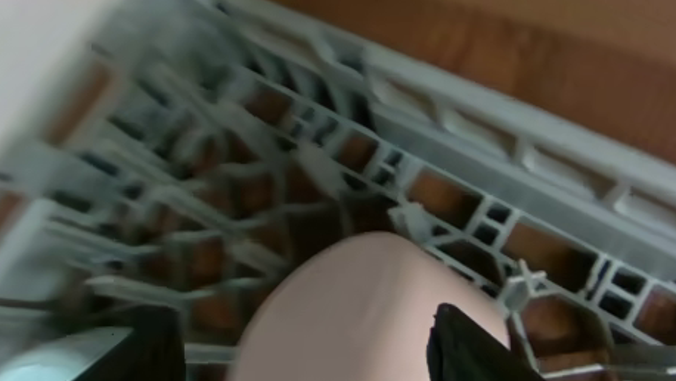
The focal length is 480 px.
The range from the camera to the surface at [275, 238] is 0.290m.
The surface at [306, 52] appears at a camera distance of 0.258m.
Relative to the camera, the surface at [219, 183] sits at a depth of 0.309m.
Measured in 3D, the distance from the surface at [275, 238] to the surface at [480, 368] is 0.221m.
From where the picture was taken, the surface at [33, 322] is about 0.315m away.
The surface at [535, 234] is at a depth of 0.260m.
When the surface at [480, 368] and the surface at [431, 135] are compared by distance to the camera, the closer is the surface at [480, 368].
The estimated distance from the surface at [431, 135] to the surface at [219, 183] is 0.142m.
